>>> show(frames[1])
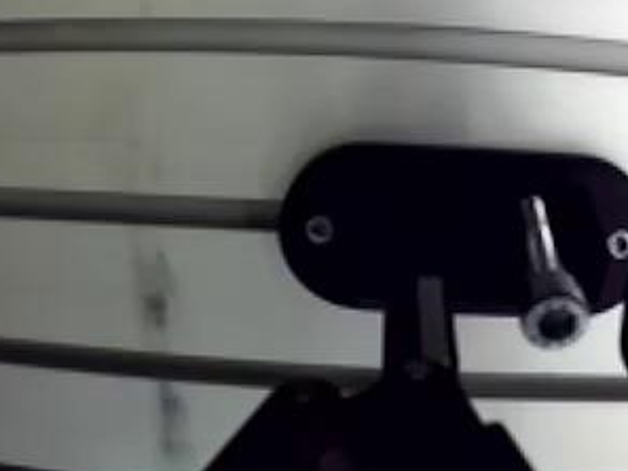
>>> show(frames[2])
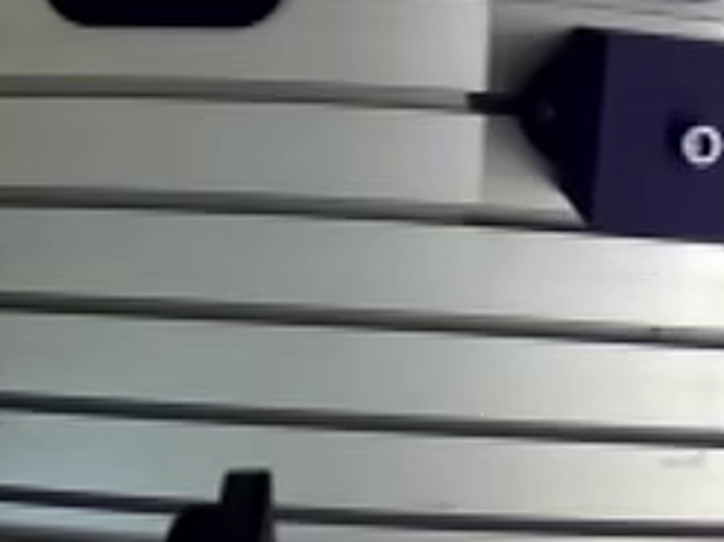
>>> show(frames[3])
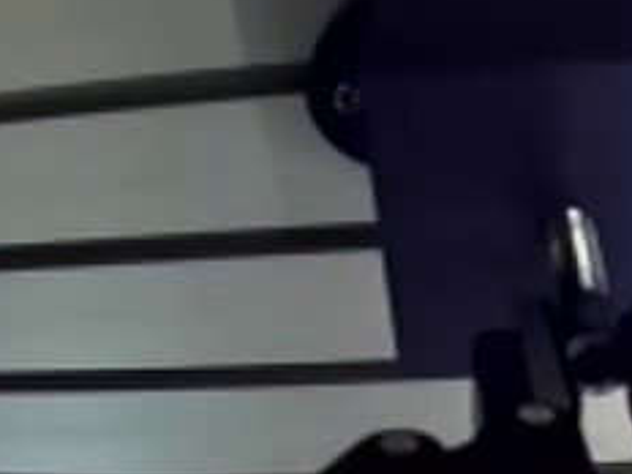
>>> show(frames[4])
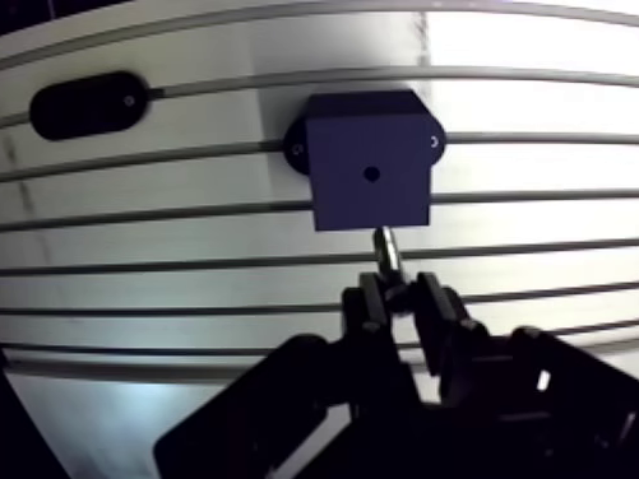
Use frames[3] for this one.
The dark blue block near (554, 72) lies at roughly 18 centimetres from the camera.
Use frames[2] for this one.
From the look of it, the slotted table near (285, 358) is 51 centimetres from the camera.
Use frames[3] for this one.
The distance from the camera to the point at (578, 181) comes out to 20 centimetres.
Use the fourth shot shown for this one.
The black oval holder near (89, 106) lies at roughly 33 centimetres from the camera.
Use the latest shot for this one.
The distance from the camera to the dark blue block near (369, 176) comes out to 30 centimetres.
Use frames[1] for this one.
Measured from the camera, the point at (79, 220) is 24 centimetres away.
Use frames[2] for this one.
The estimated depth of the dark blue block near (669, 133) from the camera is 41 centimetres.
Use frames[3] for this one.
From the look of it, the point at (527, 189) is 20 centimetres from the camera.
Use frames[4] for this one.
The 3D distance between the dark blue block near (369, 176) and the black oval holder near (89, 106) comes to 21 centimetres.
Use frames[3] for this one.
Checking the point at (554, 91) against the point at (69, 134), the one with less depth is the point at (554, 91).
